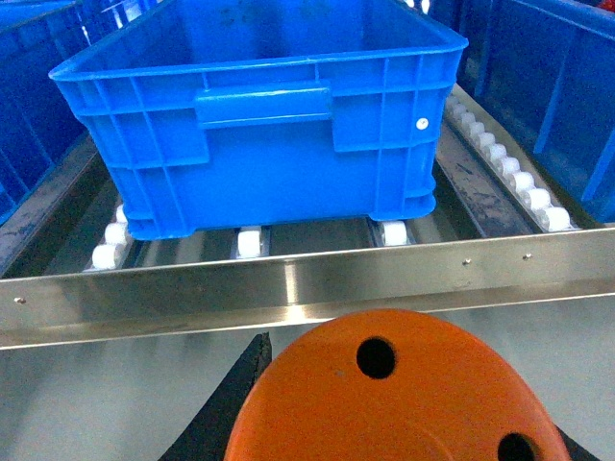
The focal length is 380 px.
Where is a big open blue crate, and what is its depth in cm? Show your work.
Location: (260, 126)
Edges: (86, 126), (447, 96)
Size in the image = √((447 - 86)² + (126 - 96)²) = 362 px
Actual size ≈ 29.8 cm
Depth = focal length · actual size / size in the image = 380 · 29.8 / 362 = 31.3 cm
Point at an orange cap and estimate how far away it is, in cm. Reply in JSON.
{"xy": [384, 394], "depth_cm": 6.7}
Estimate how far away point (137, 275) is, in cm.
33.2
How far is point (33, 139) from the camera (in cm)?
48.5
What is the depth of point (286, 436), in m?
0.064
